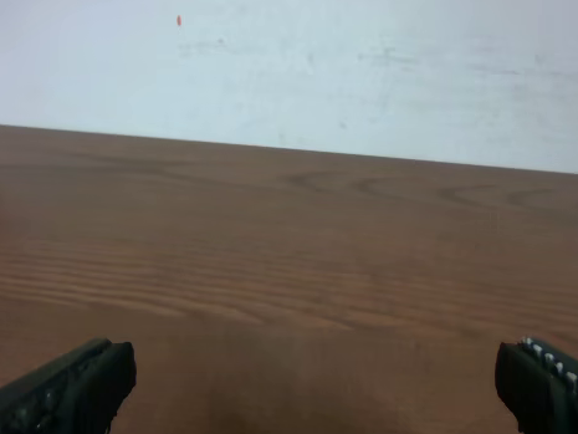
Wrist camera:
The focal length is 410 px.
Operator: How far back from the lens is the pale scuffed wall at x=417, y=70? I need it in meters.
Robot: About 0.542 m.
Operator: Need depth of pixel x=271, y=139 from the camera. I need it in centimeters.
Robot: 61.2 cm or so.
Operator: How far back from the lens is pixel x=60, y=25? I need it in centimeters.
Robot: Looks like 55.8 cm.
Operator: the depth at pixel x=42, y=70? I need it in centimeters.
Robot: The depth is 59.2 cm.
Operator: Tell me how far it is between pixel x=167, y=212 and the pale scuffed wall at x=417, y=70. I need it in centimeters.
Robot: About 37.6 cm, straight-line.
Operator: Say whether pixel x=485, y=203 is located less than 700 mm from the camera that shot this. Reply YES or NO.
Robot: YES
